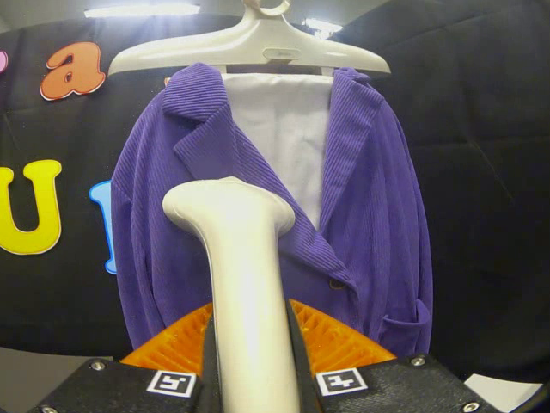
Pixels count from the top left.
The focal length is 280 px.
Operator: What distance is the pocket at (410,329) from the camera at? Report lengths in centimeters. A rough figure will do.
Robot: 31
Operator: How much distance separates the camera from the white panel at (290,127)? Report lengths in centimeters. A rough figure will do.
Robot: 29
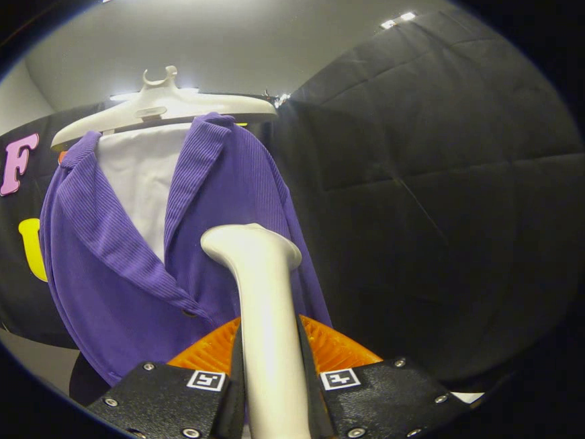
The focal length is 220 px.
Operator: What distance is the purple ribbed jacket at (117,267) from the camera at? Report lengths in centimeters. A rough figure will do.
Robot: 16
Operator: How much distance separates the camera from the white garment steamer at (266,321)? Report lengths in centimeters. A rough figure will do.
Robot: 11
